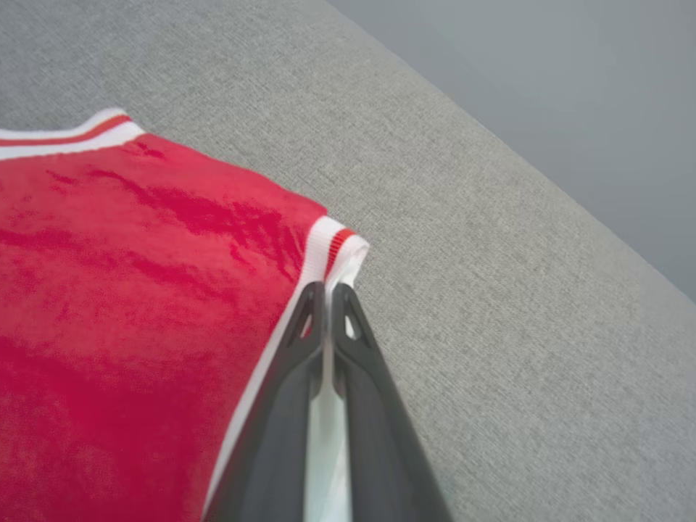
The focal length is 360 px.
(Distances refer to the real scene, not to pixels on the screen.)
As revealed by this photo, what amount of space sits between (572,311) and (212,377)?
18.5 centimetres

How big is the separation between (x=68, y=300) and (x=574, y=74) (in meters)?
0.45

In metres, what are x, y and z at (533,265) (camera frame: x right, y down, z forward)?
(0.100, 0.003, 0.201)

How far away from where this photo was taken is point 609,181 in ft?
1.35

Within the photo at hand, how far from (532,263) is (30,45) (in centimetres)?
28.2

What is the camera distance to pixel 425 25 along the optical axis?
0.41 metres

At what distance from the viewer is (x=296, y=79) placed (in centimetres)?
19.5

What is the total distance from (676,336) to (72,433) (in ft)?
1.02

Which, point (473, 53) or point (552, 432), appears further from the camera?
point (473, 53)

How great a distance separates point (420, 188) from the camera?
196 mm

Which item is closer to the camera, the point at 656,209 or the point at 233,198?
the point at 233,198

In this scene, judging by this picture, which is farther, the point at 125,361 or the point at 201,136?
the point at 201,136

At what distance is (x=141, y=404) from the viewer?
124 millimetres

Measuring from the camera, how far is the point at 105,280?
13.4 centimetres

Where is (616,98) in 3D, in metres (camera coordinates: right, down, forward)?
(0.254, -0.154, 0.350)

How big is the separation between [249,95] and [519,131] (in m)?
0.37

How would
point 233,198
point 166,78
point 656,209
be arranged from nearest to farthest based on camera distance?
point 233,198
point 166,78
point 656,209

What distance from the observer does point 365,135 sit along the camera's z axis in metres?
0.20

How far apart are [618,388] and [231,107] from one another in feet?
0.80

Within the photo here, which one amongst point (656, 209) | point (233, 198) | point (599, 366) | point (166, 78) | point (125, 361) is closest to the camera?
point (125, 361)

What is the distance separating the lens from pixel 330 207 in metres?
0.17

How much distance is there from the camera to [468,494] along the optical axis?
15.2cm

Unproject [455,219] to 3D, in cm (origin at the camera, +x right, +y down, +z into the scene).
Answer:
(5.7, -2.2, 19.6)
